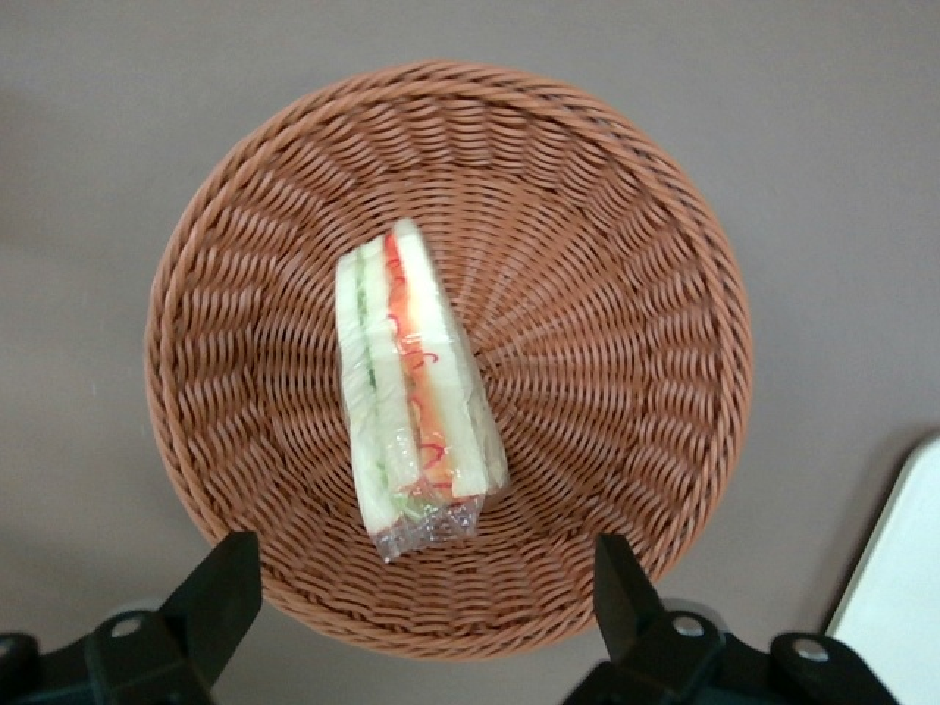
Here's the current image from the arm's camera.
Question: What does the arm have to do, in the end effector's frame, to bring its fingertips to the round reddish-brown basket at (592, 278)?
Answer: 3.0 in right, 2.8 in up, 6.0 in forward

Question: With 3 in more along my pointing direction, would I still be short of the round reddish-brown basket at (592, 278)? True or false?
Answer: True

